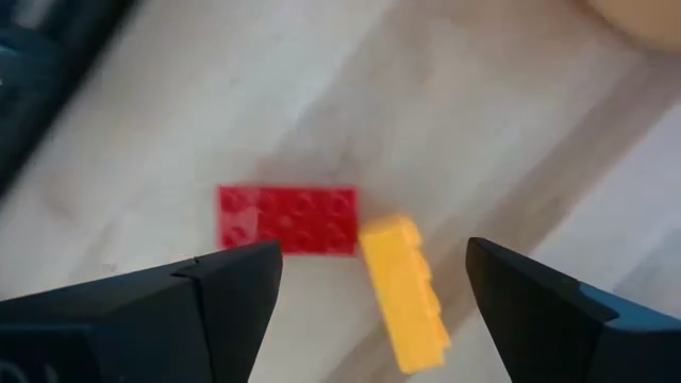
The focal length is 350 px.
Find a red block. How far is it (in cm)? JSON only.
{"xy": [287, 219], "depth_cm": 14.6}
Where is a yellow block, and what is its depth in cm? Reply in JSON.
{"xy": [402, 293], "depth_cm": 13.7}
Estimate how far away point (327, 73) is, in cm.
15.6
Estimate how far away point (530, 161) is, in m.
0.15
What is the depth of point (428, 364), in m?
0.14
